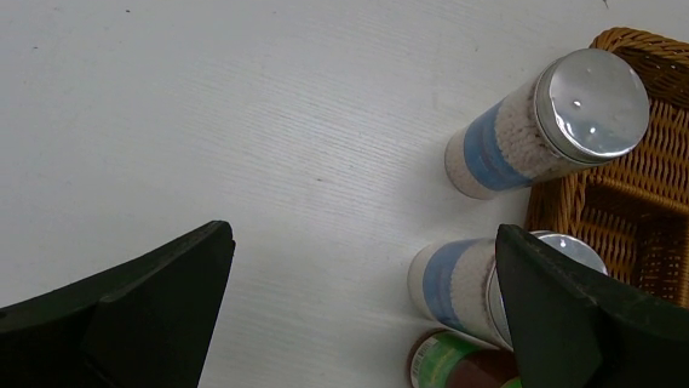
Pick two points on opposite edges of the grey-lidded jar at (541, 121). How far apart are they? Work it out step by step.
True size: about 5.3 cm
Endpoints: (525, 84), (565, 174)
Apparent size = sqrt((565 - 525)^2 + (174 - 84)^2) = 98 px
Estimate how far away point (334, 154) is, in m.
0.352
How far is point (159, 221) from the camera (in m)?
0.320
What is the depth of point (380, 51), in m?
0.374
